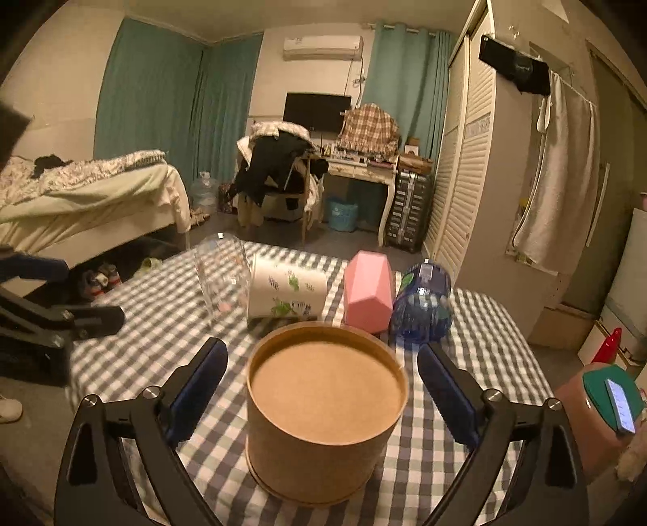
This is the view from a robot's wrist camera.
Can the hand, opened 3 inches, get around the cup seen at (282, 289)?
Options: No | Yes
Yes
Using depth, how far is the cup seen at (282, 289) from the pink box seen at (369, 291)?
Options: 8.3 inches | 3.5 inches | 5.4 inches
3.5 inches
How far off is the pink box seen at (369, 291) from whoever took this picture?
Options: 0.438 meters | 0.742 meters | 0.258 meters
0.258 meters
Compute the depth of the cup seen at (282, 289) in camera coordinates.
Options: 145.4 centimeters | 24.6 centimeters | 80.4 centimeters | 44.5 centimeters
24.6 centimeters
